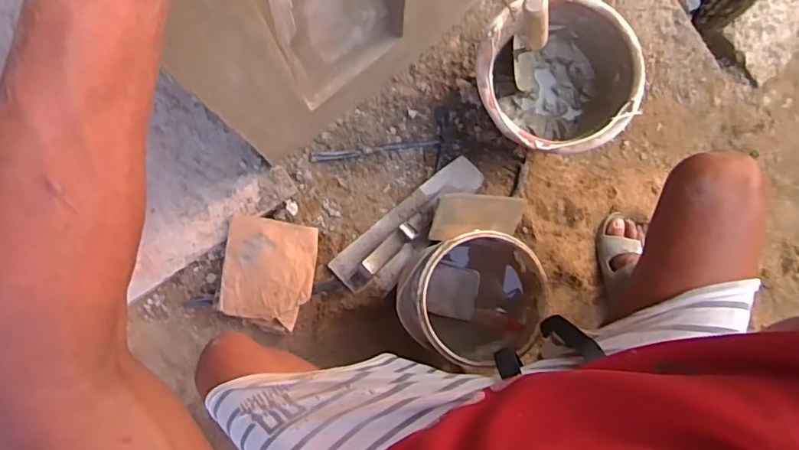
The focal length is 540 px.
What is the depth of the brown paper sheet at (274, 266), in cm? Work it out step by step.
Endpoints: (276, 220), (259, 325)
Real size ≈ 17.3 cm
Size in pixels = √((276 − 259)² + (325 − 220)²) = 106 px
Depth = focal length × real size ÷ size in pixels = 540 × 17.3 ÷ 106 = 88.1 cm
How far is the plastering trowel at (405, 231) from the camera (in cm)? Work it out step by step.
Endpoints: (345, 286), (481, 172)
Real size ≈ 29.4 cm
Size in pixels = √((481 − 345)² + (286 − 172)²) = 177 px
Depth = focal length × real size ÷ size in pixels = 540 × 29.4 ÷ 177 = 89.7 cm
